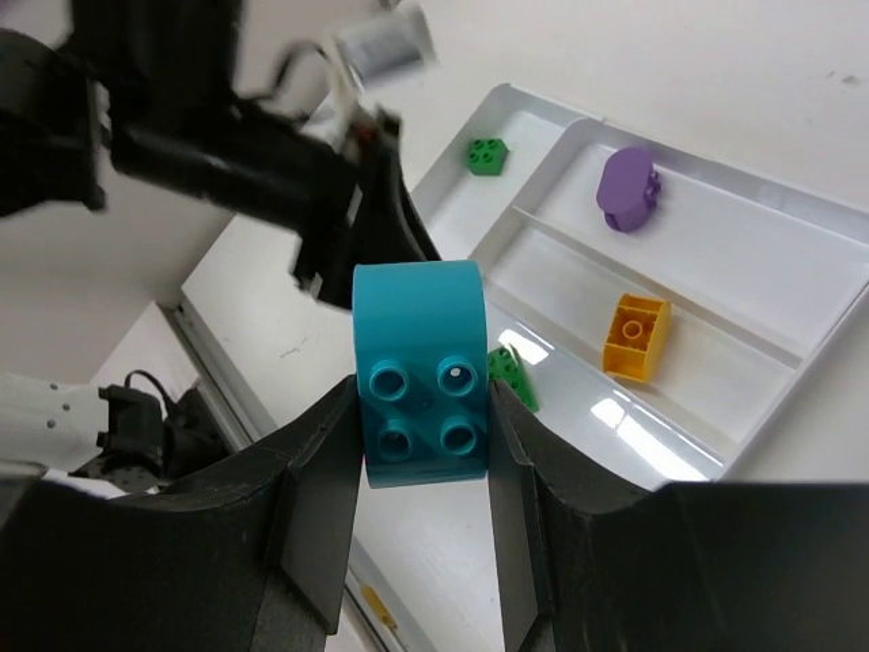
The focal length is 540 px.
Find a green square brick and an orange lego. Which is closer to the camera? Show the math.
Green square brick: pixel (486, 152), depth: about 54.0 cm
Orange lego: pixel (641, 322), depth: about 38.7 cm
Comparison: 38.7 < 54.0
Closer: orange lego
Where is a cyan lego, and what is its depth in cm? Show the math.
Location: (417, 311)
Opposite edges: (415, 264), (429, 481)
Span in pixels = sqrt((429 - 415)^2 + (481 - 264)^2) = 217 px
Actual span: about 5.6 cm
Depth = focal length * actual span / span in pixels = 540 * 5.6 / 217 = 13.9 cm
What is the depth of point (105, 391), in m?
0.49
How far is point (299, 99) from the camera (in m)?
0.76
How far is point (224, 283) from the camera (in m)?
0.72
